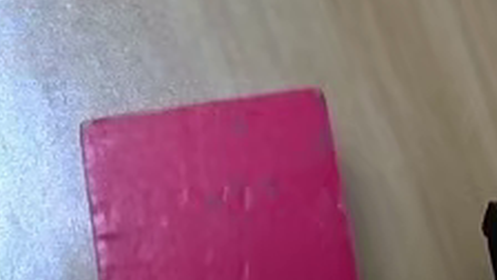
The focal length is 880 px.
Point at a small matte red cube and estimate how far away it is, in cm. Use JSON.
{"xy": [225, 252], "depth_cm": 13.7}
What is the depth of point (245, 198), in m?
0.14
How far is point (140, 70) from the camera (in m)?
0.18
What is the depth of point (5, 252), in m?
0.17
